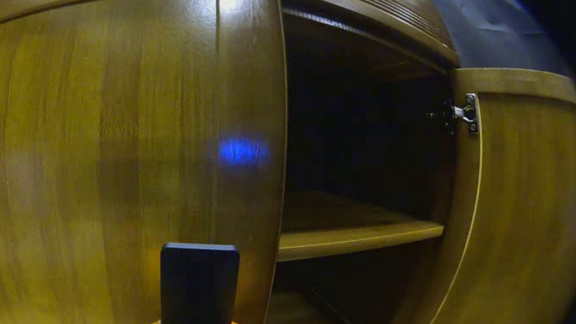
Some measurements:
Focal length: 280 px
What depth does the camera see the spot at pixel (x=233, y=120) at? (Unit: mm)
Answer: 129 millimeters.
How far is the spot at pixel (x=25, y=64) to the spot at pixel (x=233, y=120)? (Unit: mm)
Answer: 119 millimeters.
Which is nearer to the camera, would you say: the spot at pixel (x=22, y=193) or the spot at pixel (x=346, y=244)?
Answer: The spot at pixel (x=22, y=193).
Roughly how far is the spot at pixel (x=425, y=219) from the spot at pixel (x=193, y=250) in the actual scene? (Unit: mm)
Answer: 305 millimeters.
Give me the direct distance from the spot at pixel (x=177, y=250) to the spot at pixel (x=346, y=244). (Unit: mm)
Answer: 143 millimeters.
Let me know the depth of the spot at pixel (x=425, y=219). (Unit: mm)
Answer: 311 millimeters.
